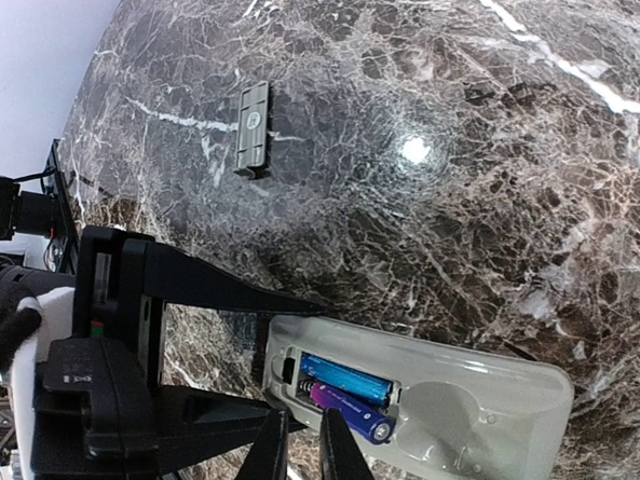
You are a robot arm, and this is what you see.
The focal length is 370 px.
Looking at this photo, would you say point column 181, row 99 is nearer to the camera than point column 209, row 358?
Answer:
No
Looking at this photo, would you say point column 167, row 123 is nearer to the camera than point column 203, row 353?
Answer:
No
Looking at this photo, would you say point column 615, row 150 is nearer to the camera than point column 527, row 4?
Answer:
Yes
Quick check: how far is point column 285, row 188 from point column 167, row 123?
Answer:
About 15.5 centimetres
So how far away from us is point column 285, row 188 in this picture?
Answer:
About 19.4 centimetres
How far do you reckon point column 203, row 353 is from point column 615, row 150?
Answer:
About 24.2 centimetres
